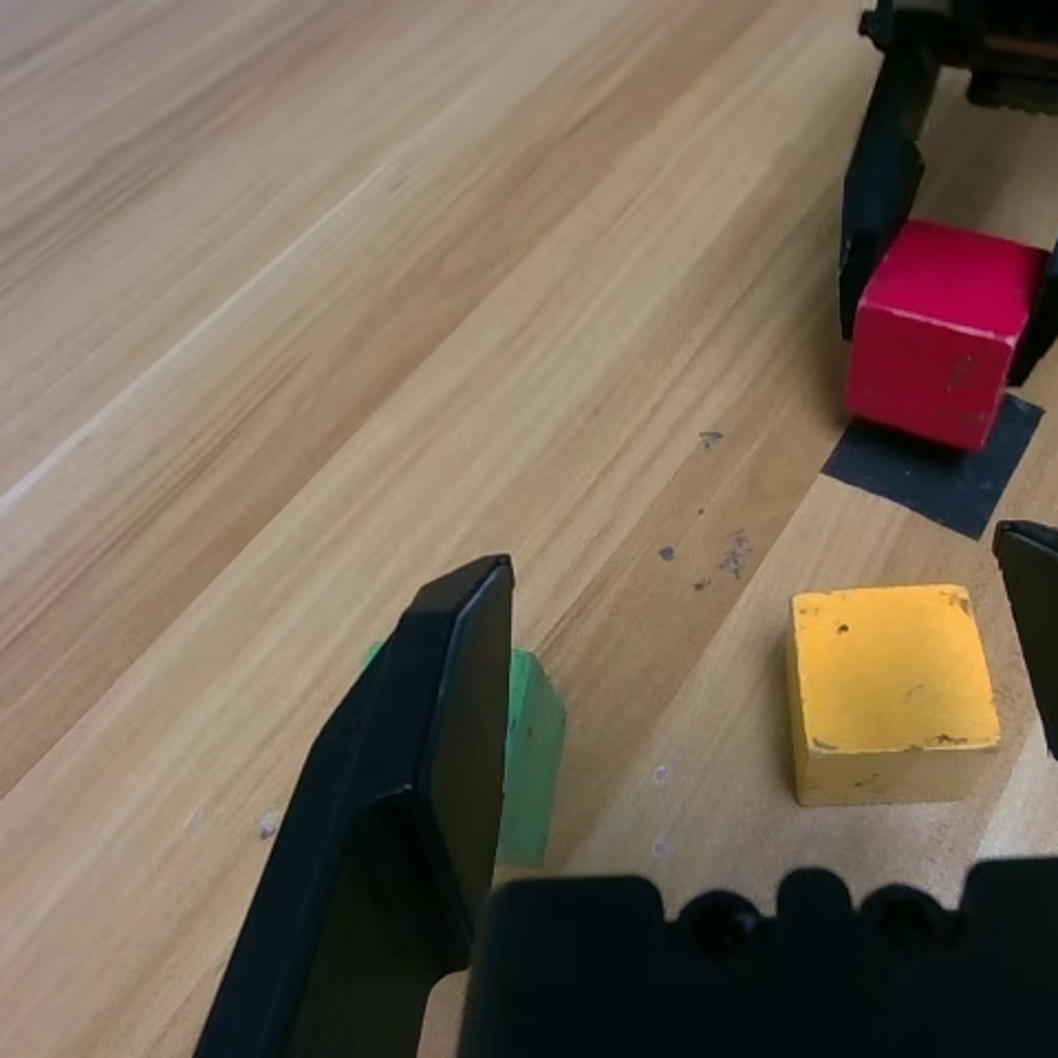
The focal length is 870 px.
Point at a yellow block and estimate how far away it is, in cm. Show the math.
Location: (887, 671)
Endpoints: (887, 590), (899, 801)
Apparent size = √((899 − 887)² + (801 − 590)²) = 211 px
Actual size ≈ 4.9 cm
Distance = focal length × actual size ÷ apparent size = 870 × 4.9 ÷ 211 = 20.2 cm
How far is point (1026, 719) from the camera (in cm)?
21.4
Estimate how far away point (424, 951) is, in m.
0.083
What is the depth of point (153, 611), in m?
0.249
